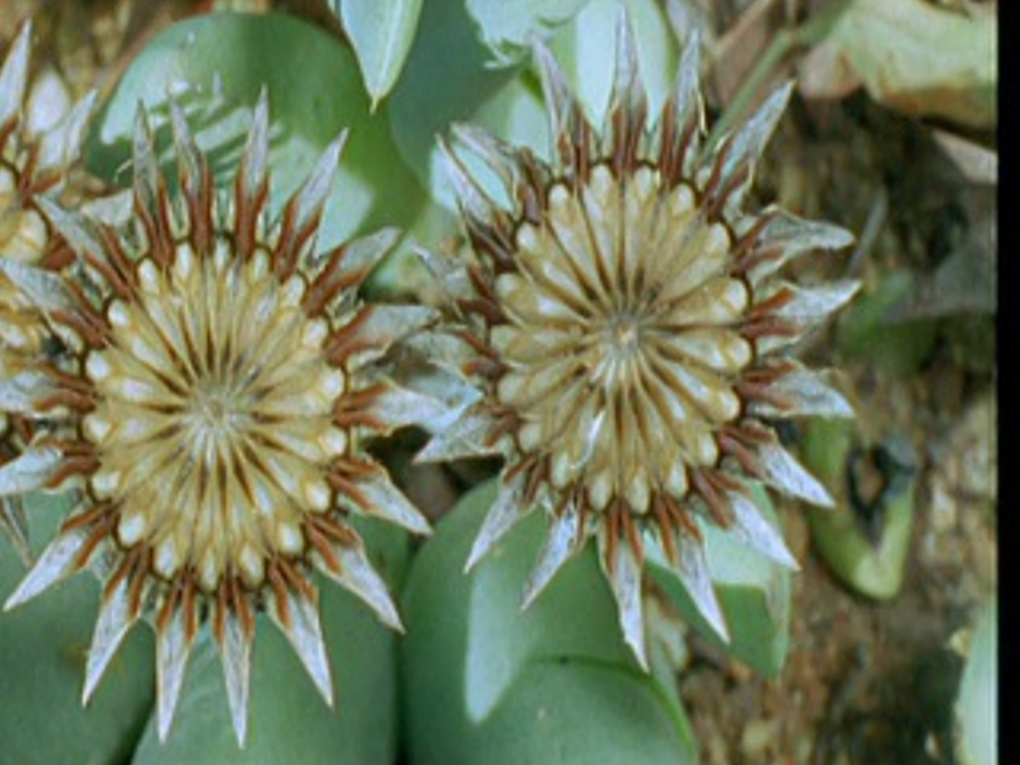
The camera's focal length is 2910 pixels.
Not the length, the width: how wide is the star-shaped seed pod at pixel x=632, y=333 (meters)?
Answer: 0.026 meters
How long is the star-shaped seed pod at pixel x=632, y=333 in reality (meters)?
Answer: 0.040 meters
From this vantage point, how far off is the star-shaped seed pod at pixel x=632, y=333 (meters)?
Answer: 0.184 meters
